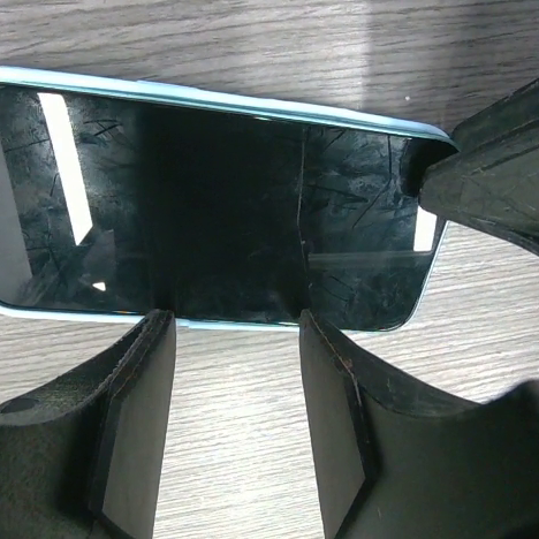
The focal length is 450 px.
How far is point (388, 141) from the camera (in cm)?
14.2
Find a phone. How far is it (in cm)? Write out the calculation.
Pixel: (116, 199)
Endpoints: (180, 321), (205, 91)
Size in pixels = √((205 − 180)² + (321 − 91)²) = 231 px
Actual size ≈ 7.7 cm
Depth = focal length × actual size / size in pixels = 450 × 7.7 / 231 = 15.0 cm
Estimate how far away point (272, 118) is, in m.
0.134
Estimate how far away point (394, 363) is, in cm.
19.1
